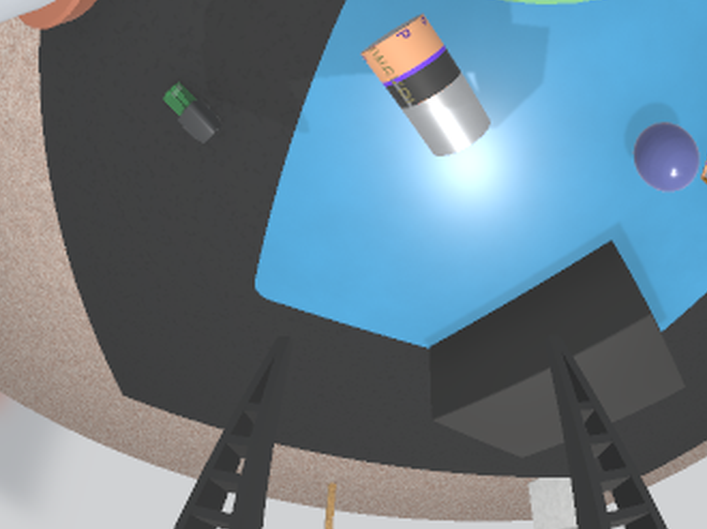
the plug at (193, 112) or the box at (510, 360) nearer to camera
The plug is the nearer one.
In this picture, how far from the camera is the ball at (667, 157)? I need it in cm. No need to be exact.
Approximately 14cm.
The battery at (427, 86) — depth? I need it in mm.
146mm, roughly.
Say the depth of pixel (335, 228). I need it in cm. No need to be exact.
24cm or so.
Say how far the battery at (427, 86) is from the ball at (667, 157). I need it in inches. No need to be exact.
Around 5in.
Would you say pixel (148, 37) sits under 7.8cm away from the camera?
No
